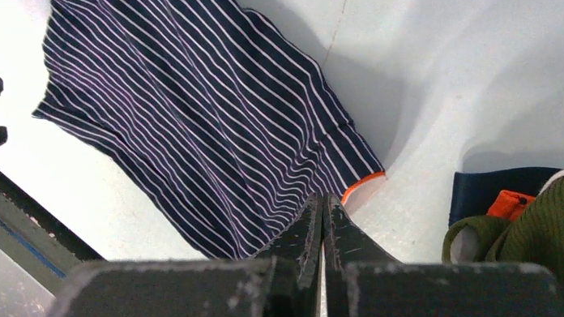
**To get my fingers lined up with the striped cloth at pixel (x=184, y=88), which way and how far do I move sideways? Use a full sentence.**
For the fingers to line up with the striped cloth at pixel (x=184, y=88), the hand should shift 8.8 centimeters to the left.

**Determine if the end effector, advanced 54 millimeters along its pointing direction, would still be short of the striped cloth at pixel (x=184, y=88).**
yep

